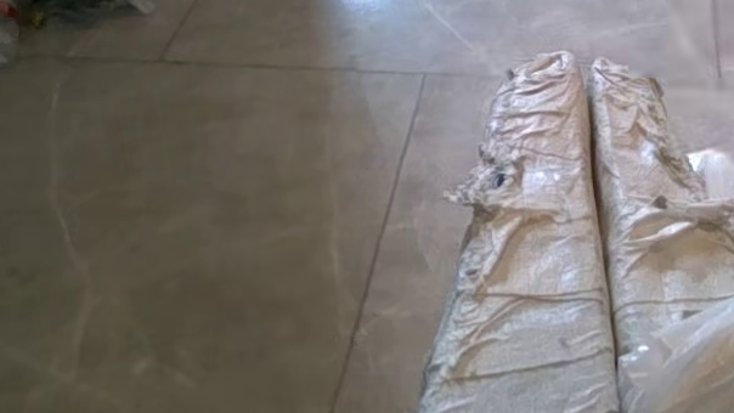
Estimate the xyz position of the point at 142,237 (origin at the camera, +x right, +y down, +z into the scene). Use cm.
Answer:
(-25.9, 3.4, 100.6)

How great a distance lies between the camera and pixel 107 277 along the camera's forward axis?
38.38 inches

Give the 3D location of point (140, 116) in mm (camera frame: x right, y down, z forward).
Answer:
(-304, -127, 1148)

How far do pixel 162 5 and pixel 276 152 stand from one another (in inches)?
16.38

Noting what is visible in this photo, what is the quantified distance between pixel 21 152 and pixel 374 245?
52.1 cm

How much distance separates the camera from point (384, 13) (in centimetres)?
120.7

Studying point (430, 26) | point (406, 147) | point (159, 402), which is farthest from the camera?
point (430, 26)

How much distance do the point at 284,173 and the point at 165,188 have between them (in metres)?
0.148

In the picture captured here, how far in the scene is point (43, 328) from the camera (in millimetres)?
947

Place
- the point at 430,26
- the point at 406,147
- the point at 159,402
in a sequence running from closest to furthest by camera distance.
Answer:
the point at 159,402
the point at 406,147
the point at 430,26

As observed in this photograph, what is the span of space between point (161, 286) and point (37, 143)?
1.090 feet

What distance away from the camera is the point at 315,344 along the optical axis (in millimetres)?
866

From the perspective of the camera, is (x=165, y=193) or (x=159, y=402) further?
(x=165, y=193)

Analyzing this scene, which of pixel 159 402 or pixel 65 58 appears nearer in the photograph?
pixel 159 402

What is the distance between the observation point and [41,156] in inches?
44.34

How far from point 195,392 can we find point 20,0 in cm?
77.6

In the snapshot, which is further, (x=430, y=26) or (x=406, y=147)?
(x=430, y=26)

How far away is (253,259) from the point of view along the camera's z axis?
0.953 metres

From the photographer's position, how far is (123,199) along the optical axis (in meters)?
1.050

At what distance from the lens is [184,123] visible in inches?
44.17

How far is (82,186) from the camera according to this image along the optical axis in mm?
1079

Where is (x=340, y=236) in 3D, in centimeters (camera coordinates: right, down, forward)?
(-2.7, 3.3, 94.9)

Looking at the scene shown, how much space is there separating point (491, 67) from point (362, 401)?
0.505 meters
